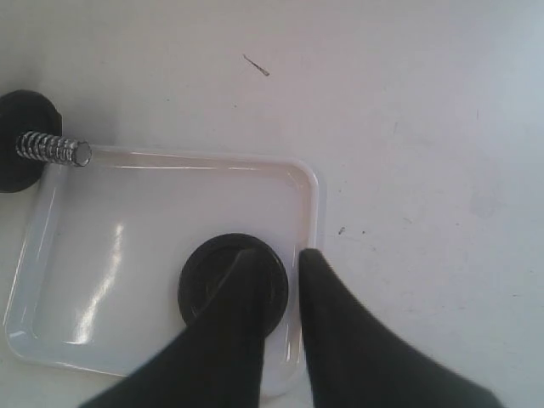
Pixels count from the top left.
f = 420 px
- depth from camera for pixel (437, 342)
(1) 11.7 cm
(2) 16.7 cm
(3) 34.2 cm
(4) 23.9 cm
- (3) 34.2 cm
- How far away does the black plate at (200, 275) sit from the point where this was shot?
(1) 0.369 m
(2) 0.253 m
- (1) 0.369 m
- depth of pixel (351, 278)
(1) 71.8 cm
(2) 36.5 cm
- (2) 36.5 cm
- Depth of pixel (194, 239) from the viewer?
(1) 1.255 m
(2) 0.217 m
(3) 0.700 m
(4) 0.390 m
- (4) 0.390 m
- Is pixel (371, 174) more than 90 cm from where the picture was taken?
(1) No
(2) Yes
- (1) No
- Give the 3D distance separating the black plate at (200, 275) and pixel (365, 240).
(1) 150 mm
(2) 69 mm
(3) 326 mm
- (1) 150 mm
